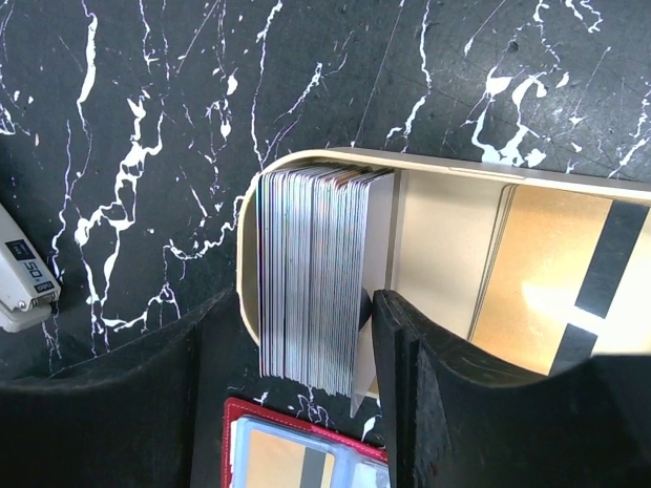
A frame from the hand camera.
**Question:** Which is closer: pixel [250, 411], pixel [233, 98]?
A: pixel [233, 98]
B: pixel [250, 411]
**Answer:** A

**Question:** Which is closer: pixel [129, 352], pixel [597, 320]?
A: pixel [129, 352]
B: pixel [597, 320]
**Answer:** A

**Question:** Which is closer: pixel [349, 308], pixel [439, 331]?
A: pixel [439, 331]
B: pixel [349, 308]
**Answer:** A

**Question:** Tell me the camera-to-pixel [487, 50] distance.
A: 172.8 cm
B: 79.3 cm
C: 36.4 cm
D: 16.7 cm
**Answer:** D

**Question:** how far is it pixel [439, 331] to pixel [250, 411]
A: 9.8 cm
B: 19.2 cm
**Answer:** B

